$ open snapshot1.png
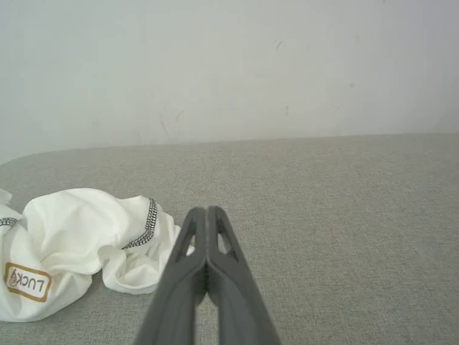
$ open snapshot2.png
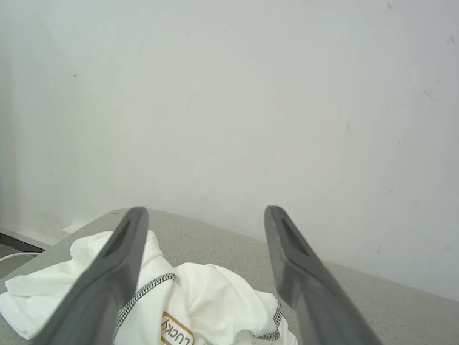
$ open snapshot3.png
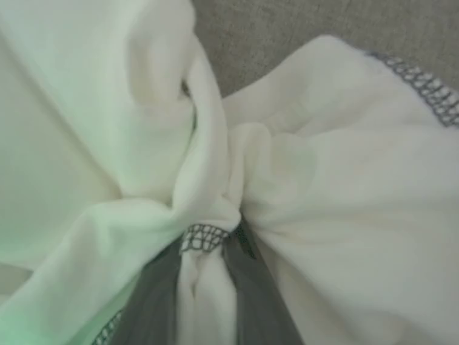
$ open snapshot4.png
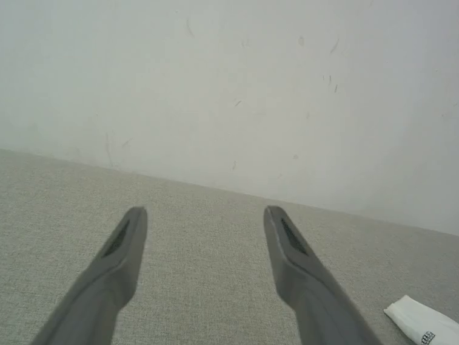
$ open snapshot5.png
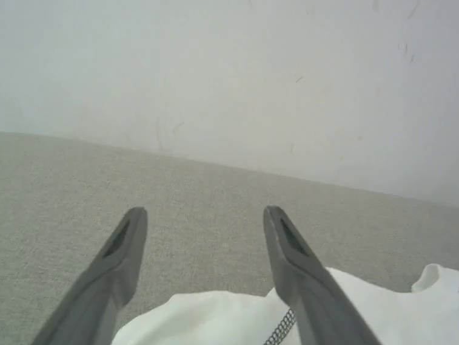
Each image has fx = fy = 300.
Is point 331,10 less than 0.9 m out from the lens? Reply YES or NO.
YES
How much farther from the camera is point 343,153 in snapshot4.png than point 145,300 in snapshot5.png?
0.446 m
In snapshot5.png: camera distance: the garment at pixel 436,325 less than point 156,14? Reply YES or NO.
YES
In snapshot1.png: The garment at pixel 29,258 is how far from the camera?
~0.216 m
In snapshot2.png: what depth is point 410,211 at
~0.620 m
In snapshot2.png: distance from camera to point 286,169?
~0.660 m
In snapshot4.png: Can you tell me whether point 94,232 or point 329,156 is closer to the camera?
point 94,232
